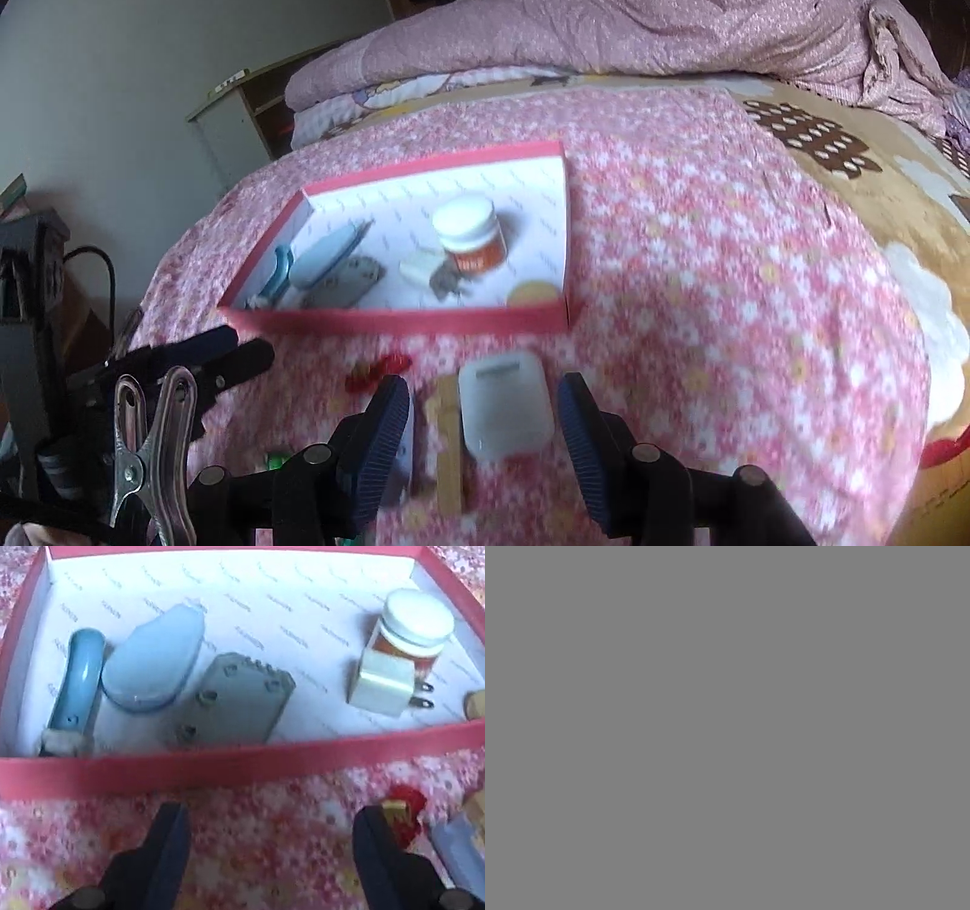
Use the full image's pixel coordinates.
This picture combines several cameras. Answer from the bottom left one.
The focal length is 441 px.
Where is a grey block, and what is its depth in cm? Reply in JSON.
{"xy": [233, 704], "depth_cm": 21.2}
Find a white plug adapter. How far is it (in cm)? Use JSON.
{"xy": [384, 678], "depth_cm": 21.0}
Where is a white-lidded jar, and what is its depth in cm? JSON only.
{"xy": [412, 629], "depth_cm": 21.6}
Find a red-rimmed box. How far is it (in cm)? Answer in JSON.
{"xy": [258, 768], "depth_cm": 17.8}
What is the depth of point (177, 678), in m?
0.207
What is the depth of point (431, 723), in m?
0.228
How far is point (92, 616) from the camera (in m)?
0.248
